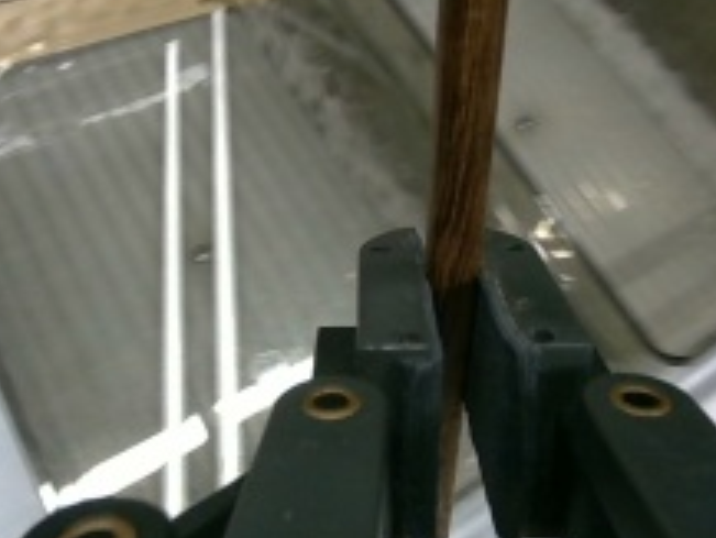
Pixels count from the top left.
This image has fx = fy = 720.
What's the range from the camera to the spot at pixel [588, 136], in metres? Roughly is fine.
0.35 m.

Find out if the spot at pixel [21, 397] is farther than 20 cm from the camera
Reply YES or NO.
YES.

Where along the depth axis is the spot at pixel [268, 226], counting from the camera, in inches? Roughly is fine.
12 in.

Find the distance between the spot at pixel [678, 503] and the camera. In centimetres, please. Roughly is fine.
5 cm.

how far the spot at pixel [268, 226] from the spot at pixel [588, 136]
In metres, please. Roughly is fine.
0.17 m.

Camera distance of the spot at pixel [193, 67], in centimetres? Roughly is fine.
33 cm.

